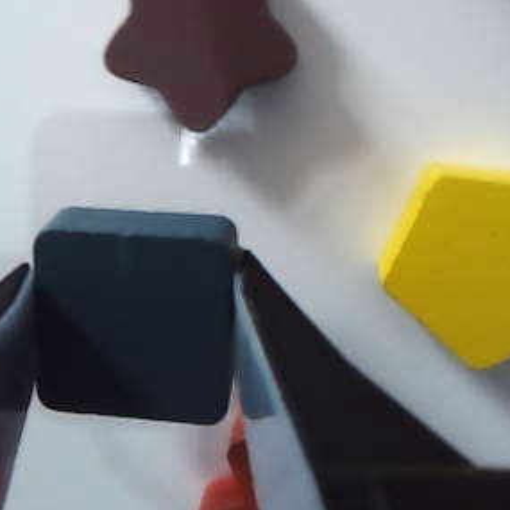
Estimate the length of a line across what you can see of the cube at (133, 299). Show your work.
True span ≈ 2.9 cm
Edges: (132, 418), (135, 212)
Span in the image = √((135 - 132)² + (418 - 212)²) = 206 px
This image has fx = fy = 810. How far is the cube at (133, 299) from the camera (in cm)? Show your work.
Depth = focal length · true span / span in the image = 810 · 2.9 / 206 = 11.4 cm
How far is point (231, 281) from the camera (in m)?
0.110
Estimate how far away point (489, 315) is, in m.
0.143
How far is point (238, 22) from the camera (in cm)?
14.3
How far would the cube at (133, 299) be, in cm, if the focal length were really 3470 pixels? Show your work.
Depth = focal length · true span / span in the image = 3470 · 2.9 / 206 = 48.8 cm
